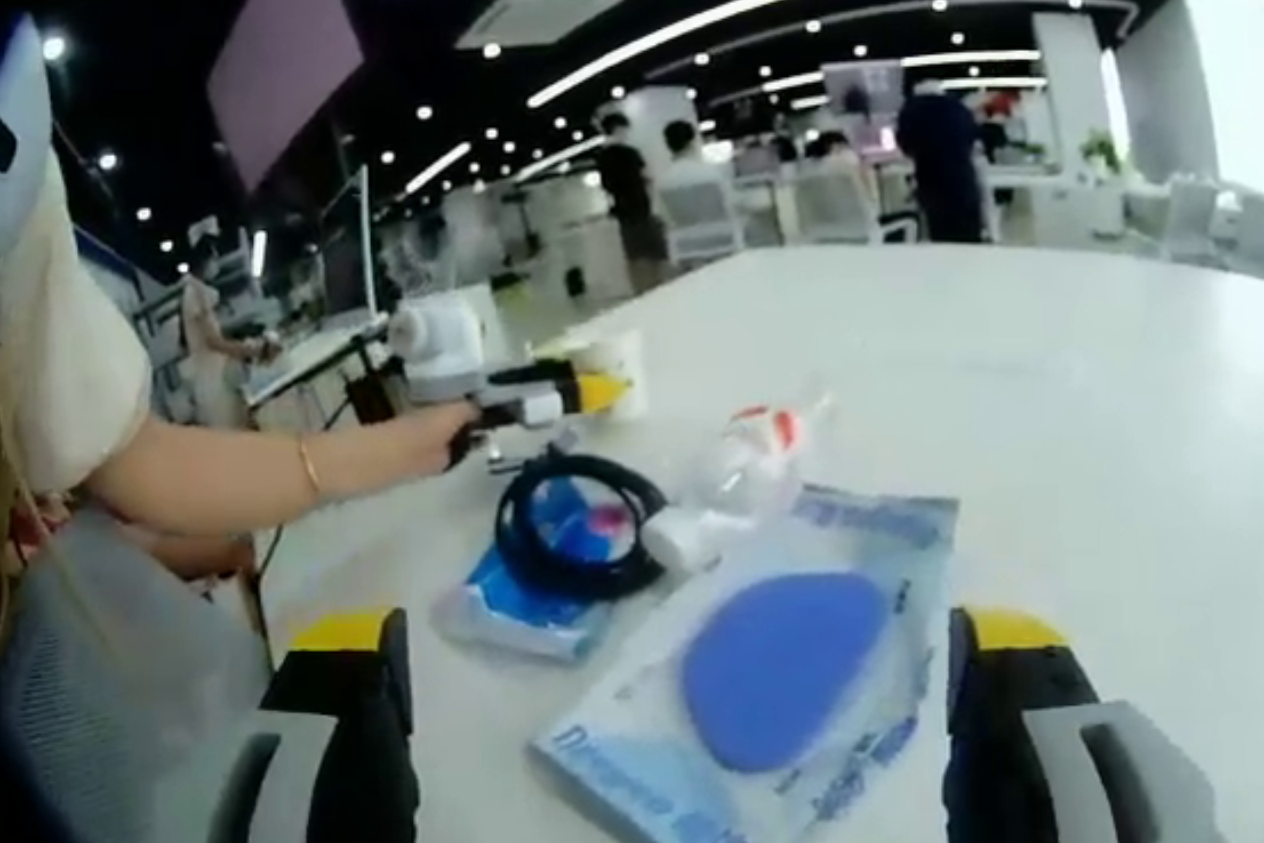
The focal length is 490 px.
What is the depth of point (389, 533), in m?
0.36
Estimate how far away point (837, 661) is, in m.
0.18
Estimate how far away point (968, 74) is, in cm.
401.7
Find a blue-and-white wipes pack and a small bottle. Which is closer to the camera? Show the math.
Blue-and-white wipes pack: at (691, 819), depth ≈ 12.3 cm
Small bottle: at (746, 480), depth ≈ 26.8 cm
Comparison: 12.3 < 26.8
Closer: blue-and-white wipes pack
